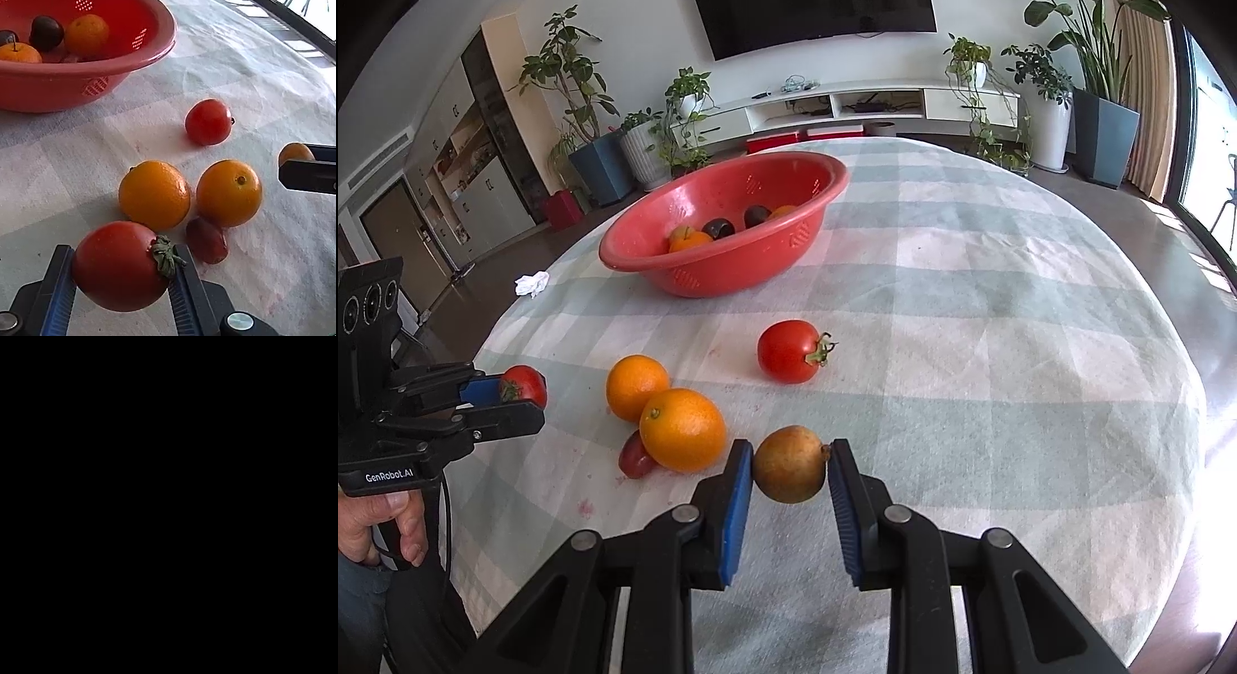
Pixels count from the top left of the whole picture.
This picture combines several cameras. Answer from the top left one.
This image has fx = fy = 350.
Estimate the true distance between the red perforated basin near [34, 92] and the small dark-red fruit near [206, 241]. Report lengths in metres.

Looks like 0.125 metres.

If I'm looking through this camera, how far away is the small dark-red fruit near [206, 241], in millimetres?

Close to 174 millimetres.

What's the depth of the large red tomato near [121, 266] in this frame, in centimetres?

10.1 centimetres or so.

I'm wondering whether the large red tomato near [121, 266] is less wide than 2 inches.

Yes.

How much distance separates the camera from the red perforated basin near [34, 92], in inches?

It's roughly 7.4 inches from the lens.

